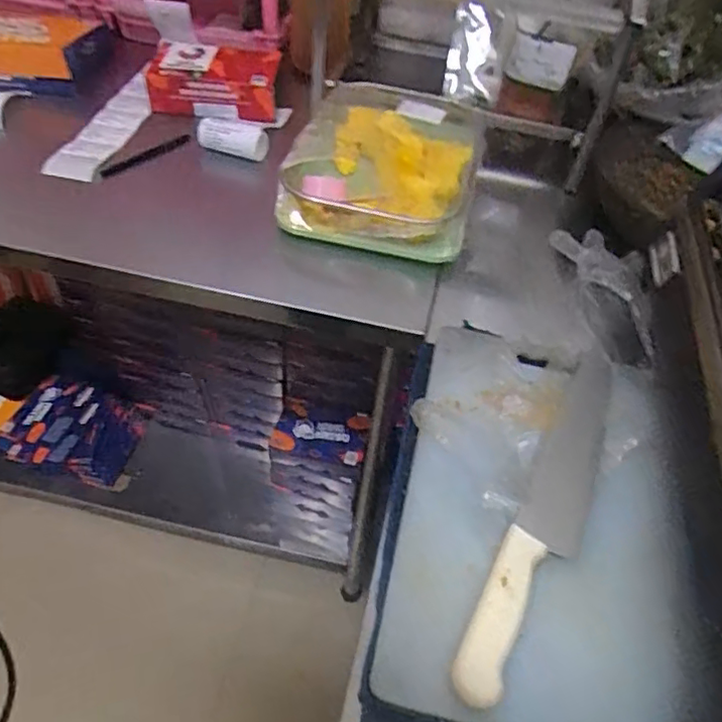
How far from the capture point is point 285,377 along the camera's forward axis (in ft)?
3.951

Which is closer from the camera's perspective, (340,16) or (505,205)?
(340,16)

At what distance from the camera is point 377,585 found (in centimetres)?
47.0

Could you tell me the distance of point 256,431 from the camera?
1.377 m

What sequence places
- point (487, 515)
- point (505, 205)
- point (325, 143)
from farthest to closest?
point (505, 205), point (325, 143), point (487, 515)

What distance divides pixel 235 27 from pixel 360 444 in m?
0.780

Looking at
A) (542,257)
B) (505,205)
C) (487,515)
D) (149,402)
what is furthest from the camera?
(149,402)

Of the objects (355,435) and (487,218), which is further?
(355,435)

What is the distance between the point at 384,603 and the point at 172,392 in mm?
1013

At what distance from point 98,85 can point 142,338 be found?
0.490 metres

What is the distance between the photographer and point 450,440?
1.694ft

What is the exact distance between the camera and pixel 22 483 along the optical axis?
4.419 feet

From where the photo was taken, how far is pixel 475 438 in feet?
1.683

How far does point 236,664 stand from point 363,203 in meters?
1.114

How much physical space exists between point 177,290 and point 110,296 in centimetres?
56.4

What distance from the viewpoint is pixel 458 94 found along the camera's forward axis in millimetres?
939

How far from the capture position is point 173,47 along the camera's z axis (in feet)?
3.055

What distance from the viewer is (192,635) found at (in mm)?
1378

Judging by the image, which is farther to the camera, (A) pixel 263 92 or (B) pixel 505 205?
(B) pixel 505 205

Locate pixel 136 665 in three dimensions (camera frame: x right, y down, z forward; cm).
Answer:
(-50.4, 68.3, 137.5)

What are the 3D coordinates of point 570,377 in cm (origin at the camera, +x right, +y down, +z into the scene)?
(20.5, 1.6, 59.9)

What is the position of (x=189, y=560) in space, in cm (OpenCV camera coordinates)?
(-39.1, 45.3, 139.2)

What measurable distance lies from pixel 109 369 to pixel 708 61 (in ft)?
4.121
